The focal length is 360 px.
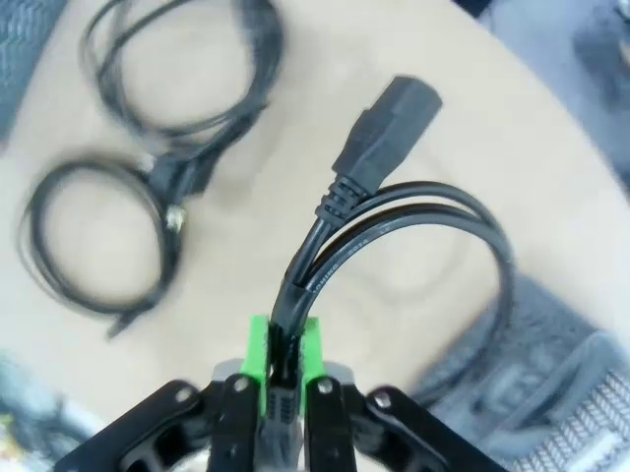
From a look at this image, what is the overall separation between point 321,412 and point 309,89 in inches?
8.96

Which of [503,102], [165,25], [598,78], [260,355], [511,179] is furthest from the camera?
[598,78]

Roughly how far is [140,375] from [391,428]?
34.1 cm

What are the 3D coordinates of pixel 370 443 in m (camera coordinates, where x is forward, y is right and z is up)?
(0.096, 0.017, -0.060)

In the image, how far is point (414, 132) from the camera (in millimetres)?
118

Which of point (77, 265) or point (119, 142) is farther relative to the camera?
point (77, 265)

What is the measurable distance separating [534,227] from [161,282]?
1.112ft

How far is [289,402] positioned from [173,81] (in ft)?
0.793

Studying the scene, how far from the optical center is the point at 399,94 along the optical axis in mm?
113

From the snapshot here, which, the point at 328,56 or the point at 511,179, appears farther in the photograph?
the point at 511,179

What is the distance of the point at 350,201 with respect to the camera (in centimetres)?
12.1

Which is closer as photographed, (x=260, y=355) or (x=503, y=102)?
(x=260, y=355)

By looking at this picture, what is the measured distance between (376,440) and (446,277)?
236 millimetres

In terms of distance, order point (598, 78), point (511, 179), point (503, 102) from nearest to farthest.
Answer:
point (503, 102)
point (511, 179)
point (598, 78)

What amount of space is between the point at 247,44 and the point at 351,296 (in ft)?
0.736

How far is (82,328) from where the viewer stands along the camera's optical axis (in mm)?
321

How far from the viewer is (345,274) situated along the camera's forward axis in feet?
0.993

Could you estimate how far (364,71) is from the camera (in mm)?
246

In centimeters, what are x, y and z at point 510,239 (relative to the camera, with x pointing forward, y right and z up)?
(29.5, 17.9, 0.5)

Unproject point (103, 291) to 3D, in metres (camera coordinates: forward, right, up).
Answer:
(0.305, -0.205, -0.046)

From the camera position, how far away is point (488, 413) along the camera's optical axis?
0.770 feet

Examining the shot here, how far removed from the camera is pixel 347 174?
117mm

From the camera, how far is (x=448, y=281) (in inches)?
12.10
